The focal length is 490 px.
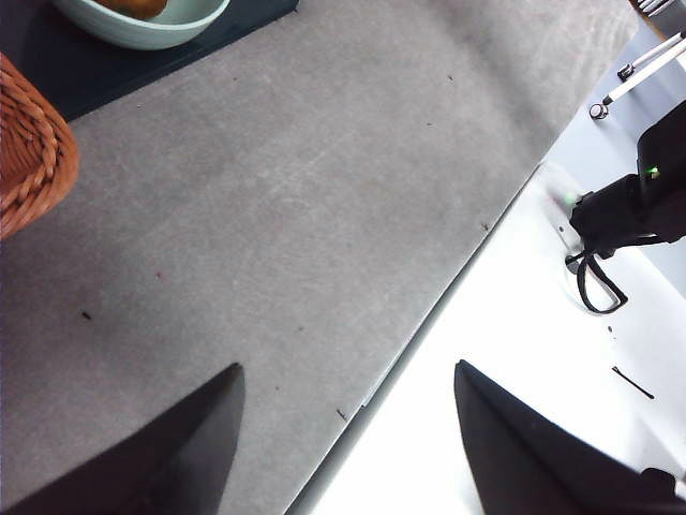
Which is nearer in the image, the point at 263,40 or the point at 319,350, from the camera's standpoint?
the point at 319,350

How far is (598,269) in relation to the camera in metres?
0.48

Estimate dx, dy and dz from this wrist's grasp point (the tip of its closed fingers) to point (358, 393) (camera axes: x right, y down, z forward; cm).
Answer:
(0.4, 5.9, 19.8)

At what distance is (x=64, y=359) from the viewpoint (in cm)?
24.9

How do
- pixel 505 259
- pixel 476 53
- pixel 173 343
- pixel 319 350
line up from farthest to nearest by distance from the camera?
pixel 476 53, pixel 505 259, pixel 319 350, pixel 173 343

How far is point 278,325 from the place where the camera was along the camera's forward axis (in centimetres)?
31.1

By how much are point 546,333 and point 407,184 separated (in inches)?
7.00

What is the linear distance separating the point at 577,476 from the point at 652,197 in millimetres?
414

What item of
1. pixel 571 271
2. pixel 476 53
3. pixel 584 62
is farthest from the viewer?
pixel 584 62

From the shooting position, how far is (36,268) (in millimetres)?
256

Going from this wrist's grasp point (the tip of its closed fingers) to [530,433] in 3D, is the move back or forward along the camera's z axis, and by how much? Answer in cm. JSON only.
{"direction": "back", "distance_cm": 3.9}

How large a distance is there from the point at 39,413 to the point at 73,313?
51 mm

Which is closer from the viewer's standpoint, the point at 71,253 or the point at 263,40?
the point at 71,253

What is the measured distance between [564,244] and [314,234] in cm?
27.4

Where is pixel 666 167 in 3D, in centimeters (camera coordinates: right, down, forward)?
(25.5, -7.3, 39.5)

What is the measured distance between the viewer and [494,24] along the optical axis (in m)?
0.56

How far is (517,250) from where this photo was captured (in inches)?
17.59

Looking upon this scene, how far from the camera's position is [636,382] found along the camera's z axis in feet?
1.52

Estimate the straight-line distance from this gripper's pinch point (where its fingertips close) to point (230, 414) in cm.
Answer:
3.2

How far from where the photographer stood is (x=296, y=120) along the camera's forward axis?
37.5 cm

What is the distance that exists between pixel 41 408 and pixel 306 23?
13.58 inches

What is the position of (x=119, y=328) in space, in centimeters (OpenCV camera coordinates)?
(-12.6, 3.8, 26.6)

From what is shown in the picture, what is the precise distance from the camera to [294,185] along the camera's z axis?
35.3 cm

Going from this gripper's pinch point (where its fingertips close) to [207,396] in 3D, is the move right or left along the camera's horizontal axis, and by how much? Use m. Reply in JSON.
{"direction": "left", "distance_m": 0.031}

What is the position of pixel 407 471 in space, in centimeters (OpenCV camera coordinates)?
(3.7, 13.9, 31.8)

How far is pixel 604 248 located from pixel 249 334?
1.185 feet

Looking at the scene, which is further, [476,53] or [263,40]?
[476,53]
